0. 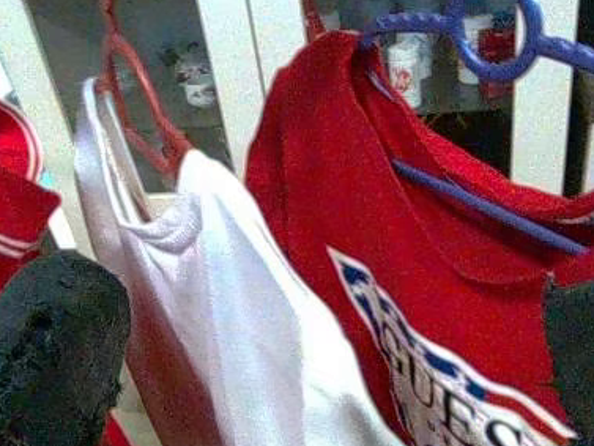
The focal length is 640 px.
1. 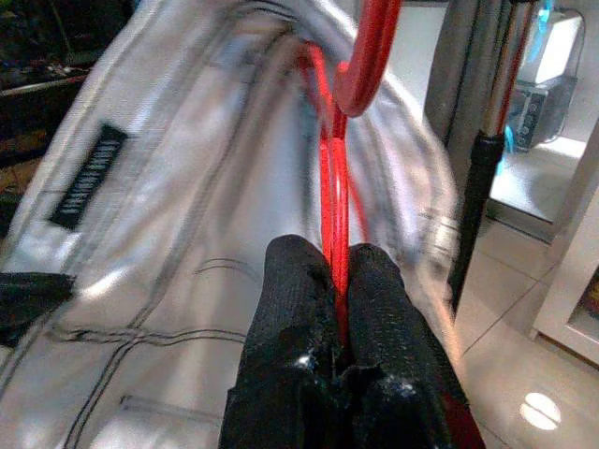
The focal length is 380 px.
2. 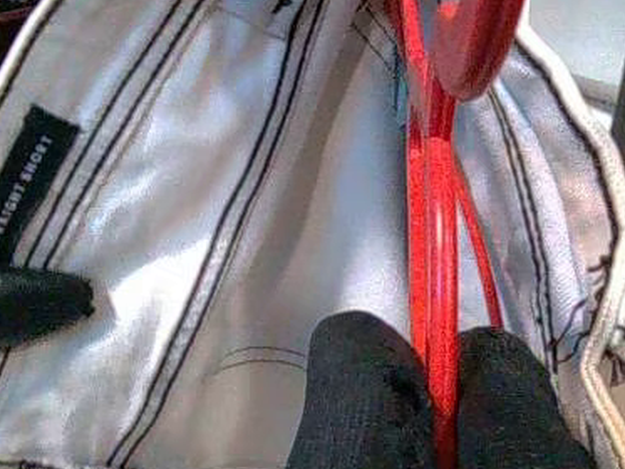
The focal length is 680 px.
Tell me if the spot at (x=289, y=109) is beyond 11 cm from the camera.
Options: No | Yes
Yes

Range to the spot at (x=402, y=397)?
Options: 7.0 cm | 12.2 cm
7.0 cm

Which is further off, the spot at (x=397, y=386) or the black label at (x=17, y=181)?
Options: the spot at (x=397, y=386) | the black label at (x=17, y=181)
the black label at (x=17, y=181)

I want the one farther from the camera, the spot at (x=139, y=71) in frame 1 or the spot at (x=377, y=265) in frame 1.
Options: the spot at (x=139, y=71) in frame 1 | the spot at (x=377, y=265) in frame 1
the spot at (x=139, y=71) in frame 1

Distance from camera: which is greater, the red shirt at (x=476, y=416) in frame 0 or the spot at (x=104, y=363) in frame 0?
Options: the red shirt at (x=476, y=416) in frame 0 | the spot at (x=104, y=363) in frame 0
the red shirt at (x=476, y=416) in frame 0

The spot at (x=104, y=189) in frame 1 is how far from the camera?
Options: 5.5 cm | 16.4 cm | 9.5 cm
16.4 cm

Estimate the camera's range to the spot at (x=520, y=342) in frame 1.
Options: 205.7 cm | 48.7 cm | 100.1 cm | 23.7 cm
100.1 cm

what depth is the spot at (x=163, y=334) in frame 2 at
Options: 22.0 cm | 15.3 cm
22.0 cm

